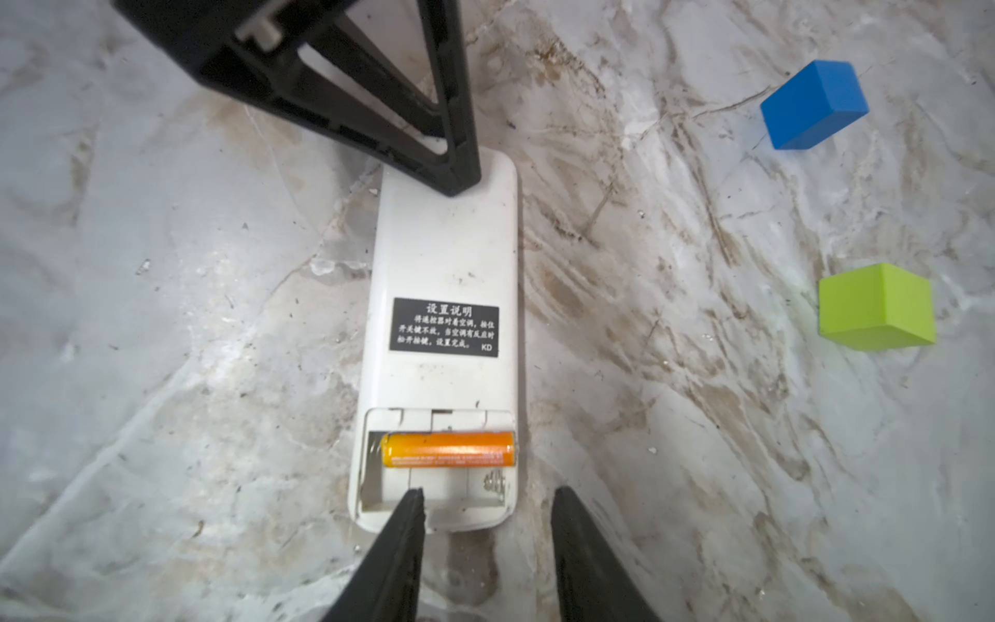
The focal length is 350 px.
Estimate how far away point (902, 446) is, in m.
0.182
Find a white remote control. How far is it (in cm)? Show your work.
Location: (438, 258)
Edge pixels: (364, 337), (522, 345)
Size in pixels = sqrt((522 - 364)^2 + (345 - 337)^2) = 158 px
Actual size ≈ 5.5 cm
Depth = focal length * actual size / size in pixels = 350 * 5.5 / 158 = 12.2 cm
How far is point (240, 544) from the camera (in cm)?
10.9
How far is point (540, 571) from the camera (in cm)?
12.8
